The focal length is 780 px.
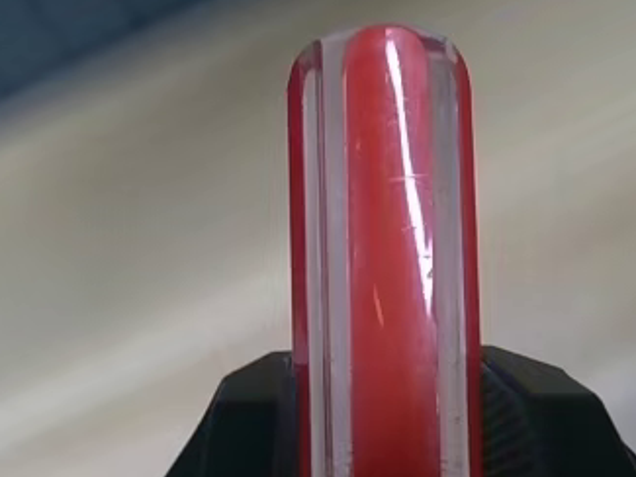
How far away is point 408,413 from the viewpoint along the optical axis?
84 millimetres

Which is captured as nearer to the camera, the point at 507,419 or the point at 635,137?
the point at 507,419

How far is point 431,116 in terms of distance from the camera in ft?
0.302

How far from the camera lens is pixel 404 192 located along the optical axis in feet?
0.293

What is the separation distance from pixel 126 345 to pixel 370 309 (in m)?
0.145

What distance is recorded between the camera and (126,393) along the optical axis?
0.212 metres

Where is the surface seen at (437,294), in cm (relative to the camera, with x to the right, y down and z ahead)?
(1.4, 0.6, 8.8)

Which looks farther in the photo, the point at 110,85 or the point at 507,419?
the point at 110,85

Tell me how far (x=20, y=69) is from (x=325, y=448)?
0.211 metres

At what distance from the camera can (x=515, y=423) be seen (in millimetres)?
82

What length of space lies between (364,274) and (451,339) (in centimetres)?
1.2

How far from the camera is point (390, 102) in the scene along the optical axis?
91 mm

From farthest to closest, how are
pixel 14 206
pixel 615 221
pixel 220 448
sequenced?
pixel 14 206, pixel 615 221, pixel 220 448

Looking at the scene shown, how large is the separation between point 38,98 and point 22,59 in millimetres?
14

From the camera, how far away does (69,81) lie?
25.3cm

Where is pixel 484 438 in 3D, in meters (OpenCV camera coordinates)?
(0.020, 0.024, 0.090)

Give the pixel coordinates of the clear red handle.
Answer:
(386, 395)

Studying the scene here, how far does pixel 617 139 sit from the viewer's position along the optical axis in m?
0.216
